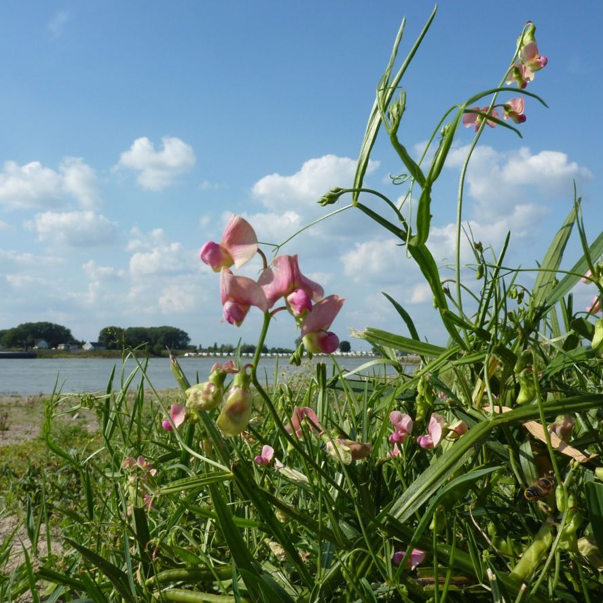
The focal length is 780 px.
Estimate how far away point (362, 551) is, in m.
0.24
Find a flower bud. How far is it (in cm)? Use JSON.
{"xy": [236, 407], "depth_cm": 21.0}
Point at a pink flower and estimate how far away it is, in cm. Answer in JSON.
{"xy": [286, 280], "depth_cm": 22.7}
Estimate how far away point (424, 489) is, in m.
0.24
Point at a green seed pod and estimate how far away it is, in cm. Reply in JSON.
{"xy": [532, 555], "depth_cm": 23.1}
